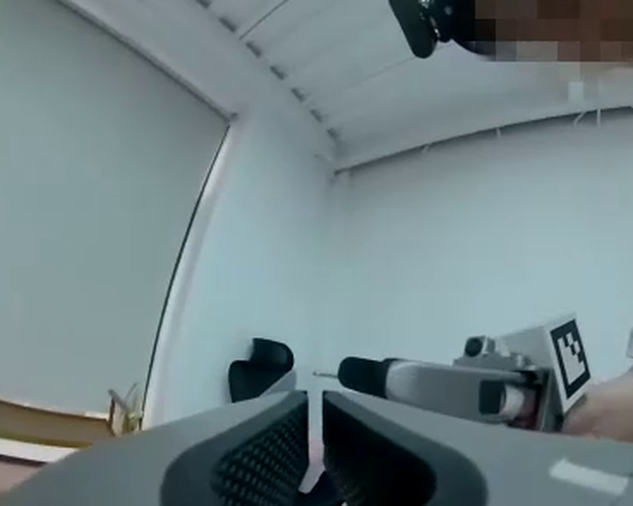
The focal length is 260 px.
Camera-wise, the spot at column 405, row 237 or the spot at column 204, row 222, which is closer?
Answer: That's the spot at column 204, row 222.
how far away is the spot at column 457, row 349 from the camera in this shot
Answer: It's 1.30m away.
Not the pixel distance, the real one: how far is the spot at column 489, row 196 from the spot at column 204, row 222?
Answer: It comes to 1.75m.
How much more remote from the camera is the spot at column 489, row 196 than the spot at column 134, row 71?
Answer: Just about 0.34m.
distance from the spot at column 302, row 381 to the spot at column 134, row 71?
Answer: They're about 2.16m apart.
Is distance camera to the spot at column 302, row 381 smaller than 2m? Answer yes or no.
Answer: yes
